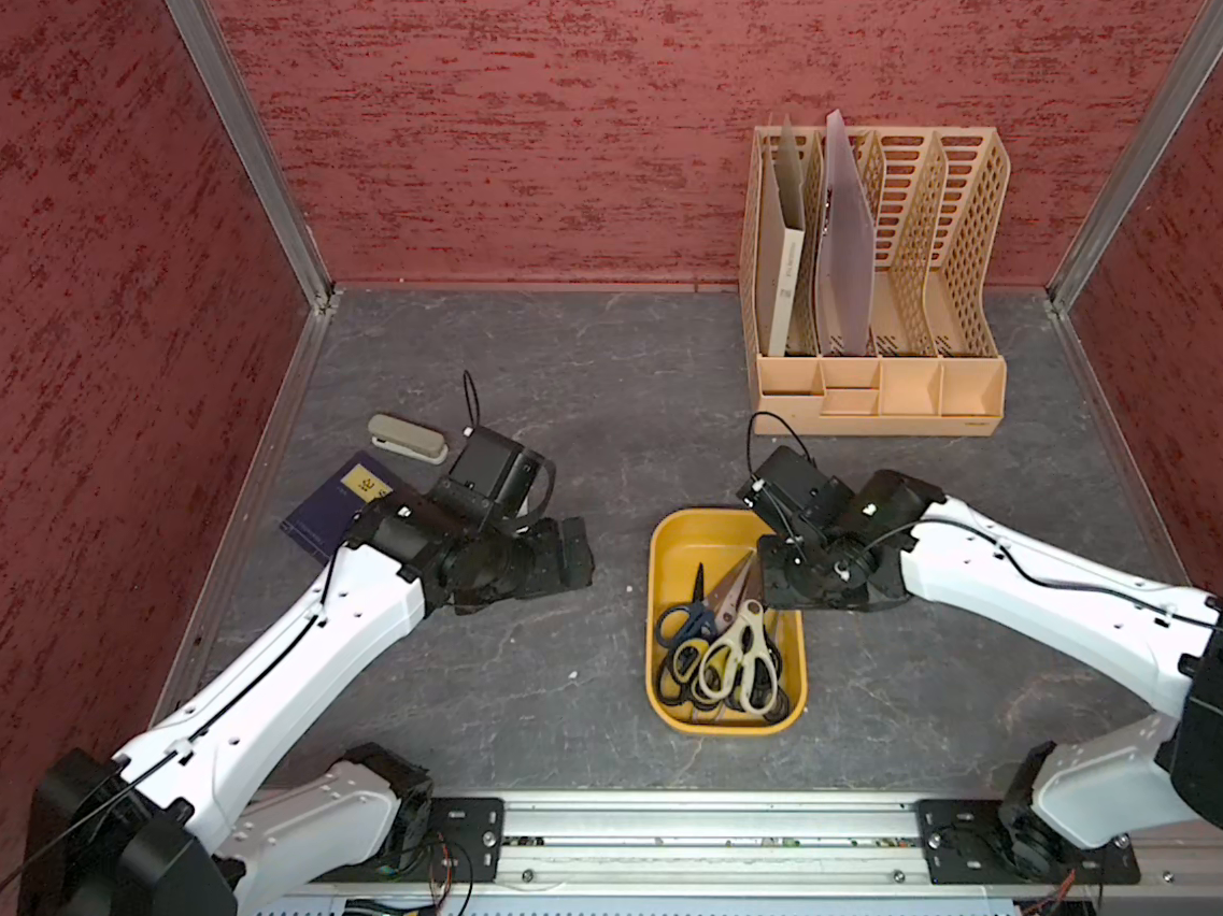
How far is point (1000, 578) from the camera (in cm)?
50.8
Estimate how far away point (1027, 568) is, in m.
0.50
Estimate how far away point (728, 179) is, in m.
1.11
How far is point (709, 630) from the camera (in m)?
0.87
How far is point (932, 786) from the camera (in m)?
0.80
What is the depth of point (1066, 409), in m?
1.10
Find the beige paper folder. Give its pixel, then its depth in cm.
(782, 222), 87.7 cm
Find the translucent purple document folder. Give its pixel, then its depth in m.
(847, 312), 1.191 m
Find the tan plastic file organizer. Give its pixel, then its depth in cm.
(878, 262), 123.7 cm
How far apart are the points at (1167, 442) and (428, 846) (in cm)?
100.4
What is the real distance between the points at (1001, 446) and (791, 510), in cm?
55.5
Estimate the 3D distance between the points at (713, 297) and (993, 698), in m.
0.67
